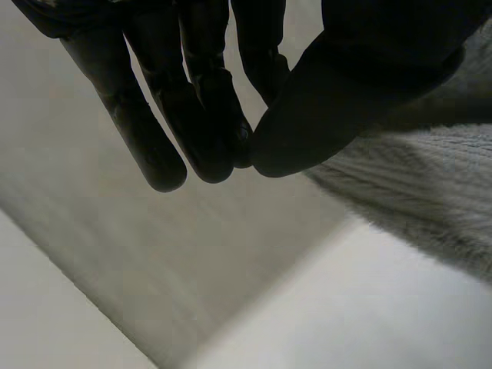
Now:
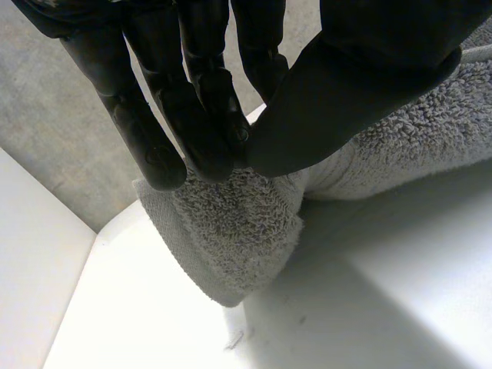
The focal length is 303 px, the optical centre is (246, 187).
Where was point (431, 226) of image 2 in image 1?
out of view
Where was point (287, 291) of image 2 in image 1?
out of view
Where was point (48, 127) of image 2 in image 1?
[123, 262]
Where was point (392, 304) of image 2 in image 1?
out of view
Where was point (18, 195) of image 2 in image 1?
[91, 348]
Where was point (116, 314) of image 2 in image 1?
out of view
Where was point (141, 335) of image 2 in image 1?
out of view
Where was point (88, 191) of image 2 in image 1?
[160, 325]
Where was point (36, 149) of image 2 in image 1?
[110, 285]
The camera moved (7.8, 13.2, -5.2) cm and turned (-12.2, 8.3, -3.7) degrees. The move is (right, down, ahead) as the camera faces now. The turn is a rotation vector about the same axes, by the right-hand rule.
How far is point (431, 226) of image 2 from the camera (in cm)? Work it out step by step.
Match in image 1: out of view, so can't triangulate
Depth ≈ 20.2 cm
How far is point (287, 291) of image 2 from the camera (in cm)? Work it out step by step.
Match in image 1: out of view, so can't triangulate
Depth ≈ 23.0 cm
